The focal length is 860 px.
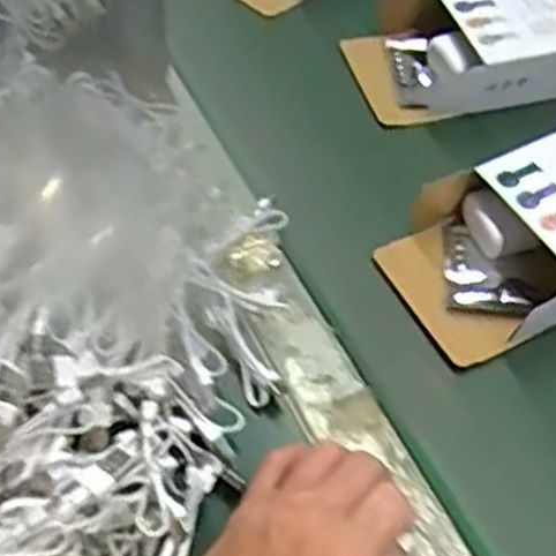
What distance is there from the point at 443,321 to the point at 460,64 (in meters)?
0.190

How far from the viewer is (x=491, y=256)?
50.9cm

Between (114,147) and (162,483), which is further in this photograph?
(114,147)

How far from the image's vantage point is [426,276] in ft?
1.674

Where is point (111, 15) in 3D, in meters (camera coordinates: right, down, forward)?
(-0.110, -0.173, 0.565)

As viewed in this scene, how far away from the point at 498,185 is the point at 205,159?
0.176 metres

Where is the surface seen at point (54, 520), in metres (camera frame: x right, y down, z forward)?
(-0.087, 0.095, 0.356)

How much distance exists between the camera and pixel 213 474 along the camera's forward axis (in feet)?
1.333

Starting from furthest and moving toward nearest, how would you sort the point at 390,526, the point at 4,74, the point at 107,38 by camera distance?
the point at 107,38, the point at 4,74, the point at 390,526

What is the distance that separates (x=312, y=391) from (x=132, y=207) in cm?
13.7

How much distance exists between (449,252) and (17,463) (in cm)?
27.4

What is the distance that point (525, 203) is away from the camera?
0.485m

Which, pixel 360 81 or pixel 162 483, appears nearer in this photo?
pixel 162 483

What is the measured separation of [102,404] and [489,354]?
0.693 ft

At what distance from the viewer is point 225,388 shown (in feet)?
1.440

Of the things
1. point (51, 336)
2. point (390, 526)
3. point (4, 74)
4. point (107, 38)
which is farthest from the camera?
point (107, 38)

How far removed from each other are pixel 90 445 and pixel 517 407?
22.6 centimetres

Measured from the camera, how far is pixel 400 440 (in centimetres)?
45.2

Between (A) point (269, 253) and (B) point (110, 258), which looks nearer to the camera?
(B) point (110, 258)

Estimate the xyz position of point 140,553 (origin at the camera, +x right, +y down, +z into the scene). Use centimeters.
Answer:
(-6.1, 12.2, 39.9)

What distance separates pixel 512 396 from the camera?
47.4cm

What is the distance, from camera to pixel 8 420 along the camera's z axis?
0.376m

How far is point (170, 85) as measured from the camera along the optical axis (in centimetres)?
57.0
